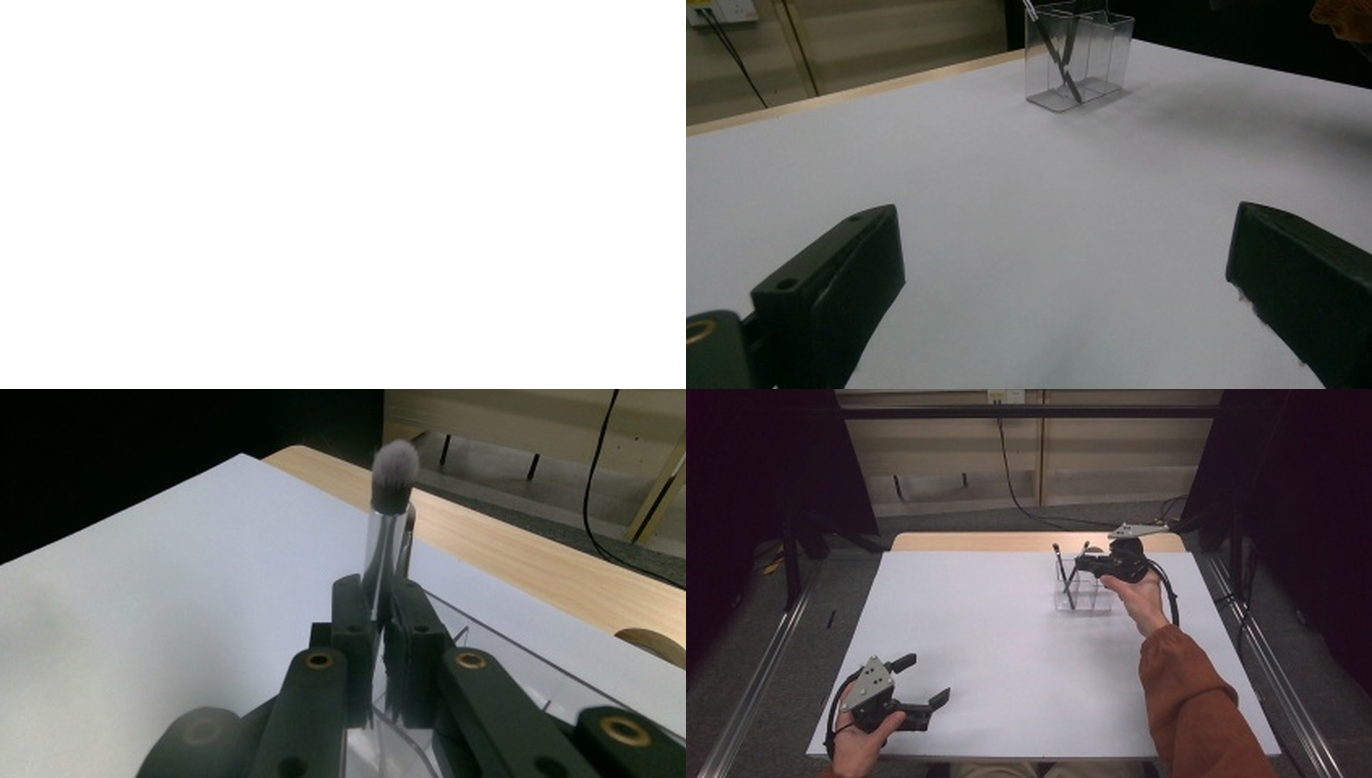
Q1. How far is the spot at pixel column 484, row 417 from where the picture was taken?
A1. From the look of it, the spot at pixel column 484, row 417 is 131.8 cm from the camera.

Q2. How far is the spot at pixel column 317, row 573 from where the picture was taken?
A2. From the look of it, the spot at pixel column 317, row 573 is 33.3 cm from the camera.

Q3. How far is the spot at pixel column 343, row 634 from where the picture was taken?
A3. From the look of it, the spot at pixel column 343, row 634 is 7.8 cm from the camera.

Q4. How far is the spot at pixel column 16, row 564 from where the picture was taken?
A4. From the look of it, the spot at pixel column 16, row 564 is 40.3 cm from the camera.

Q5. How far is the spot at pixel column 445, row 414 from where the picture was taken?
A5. From the look of it, the spot at pixel column 445, row 414 is 142.0 cm from the camera.

